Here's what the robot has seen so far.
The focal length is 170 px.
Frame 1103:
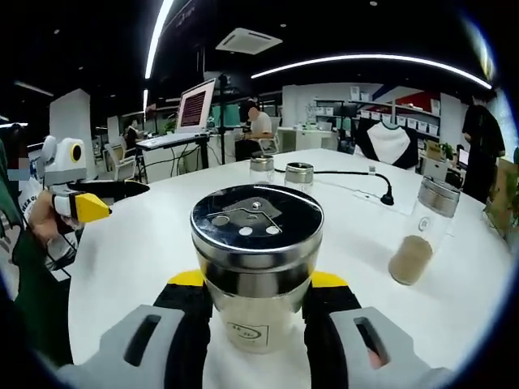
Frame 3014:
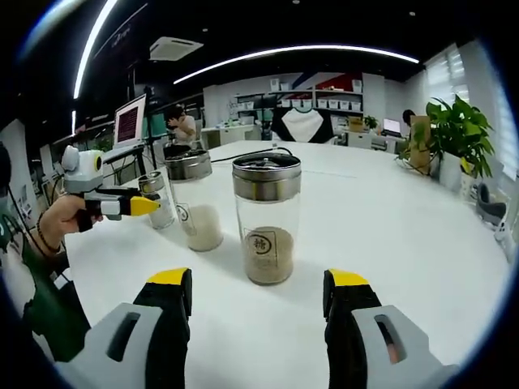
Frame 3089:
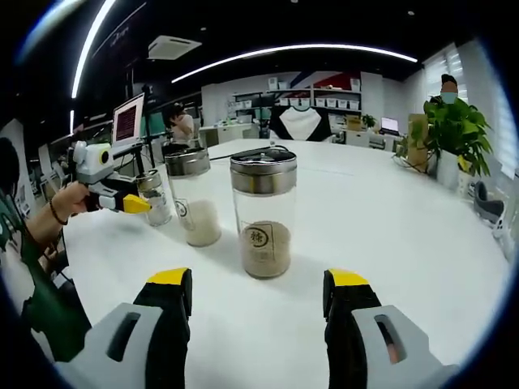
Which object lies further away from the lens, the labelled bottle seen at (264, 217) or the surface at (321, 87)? the surface at (321, 87)
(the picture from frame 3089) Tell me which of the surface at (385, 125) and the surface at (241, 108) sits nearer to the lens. the surface at (385, 125)
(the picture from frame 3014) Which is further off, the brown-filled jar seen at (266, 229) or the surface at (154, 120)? the surface at (154, 120)
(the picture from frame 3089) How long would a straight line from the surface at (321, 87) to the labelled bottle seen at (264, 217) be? 5173 millimetres
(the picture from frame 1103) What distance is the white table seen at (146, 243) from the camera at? 212 millimetres
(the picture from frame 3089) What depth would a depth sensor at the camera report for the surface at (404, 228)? 206 millimetres
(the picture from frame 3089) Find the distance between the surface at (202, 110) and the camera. 5740 millimetres
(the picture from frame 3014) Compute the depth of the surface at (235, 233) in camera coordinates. 245 millimetres
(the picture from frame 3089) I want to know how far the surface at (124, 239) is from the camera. 217 millimetres
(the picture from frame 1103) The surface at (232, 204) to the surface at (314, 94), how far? 6003 millimetres
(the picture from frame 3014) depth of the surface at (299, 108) 1192 millimetres
